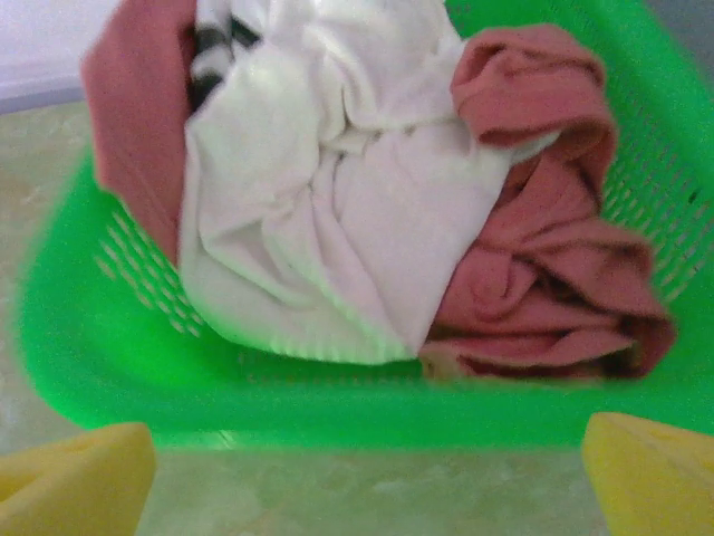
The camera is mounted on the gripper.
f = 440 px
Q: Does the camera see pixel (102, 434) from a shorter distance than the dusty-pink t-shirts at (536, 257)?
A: Yep.
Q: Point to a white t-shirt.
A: (335, 223)
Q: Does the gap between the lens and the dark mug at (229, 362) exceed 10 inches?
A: Can't see any dark mug.
